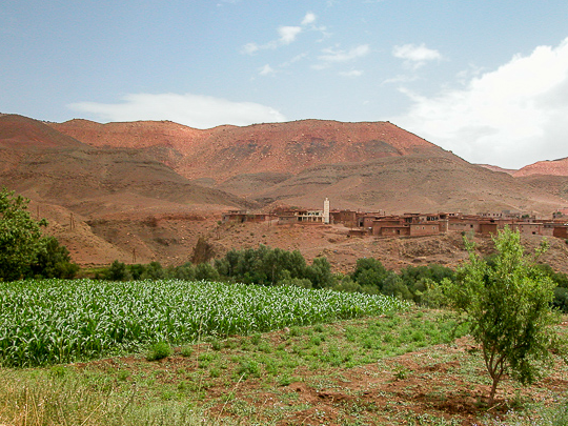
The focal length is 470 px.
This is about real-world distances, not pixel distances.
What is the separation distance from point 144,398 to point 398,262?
3551cm

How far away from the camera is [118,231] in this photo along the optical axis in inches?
2312

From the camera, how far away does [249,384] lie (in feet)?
33.9

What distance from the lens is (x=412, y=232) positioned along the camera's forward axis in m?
47.0

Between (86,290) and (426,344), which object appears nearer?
(426,344)

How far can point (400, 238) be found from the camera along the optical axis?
152ft

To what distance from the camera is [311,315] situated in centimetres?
1925

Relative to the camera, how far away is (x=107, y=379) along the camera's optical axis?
966 cm

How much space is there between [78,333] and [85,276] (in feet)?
98.9

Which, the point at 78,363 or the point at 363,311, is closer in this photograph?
the point at 78,363

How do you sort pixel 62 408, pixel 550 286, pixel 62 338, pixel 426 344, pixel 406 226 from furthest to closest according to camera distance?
pixel 406 226 → pixel 426 344 → pixel 62 338 → pixel 550 286 → pixel 62 408

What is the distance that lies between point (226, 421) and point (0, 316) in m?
10.4

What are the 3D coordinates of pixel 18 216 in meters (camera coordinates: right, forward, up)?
(-15.17, 27.67, -0.19)

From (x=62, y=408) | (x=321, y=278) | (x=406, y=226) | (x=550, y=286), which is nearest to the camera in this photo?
(x=62, y=408)

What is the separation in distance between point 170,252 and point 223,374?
157ft

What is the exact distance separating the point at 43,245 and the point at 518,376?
2741cm

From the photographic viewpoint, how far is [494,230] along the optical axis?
145ft

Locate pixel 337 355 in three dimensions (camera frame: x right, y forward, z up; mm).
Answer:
(1460, 12952, -3888)

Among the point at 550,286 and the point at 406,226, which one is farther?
the point at 406,226

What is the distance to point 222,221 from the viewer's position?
57.8 meters

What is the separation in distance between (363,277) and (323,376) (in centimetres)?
2545

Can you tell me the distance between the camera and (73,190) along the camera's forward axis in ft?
254

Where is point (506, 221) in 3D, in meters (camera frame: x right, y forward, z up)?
(22.99, 48.07, -0.89)
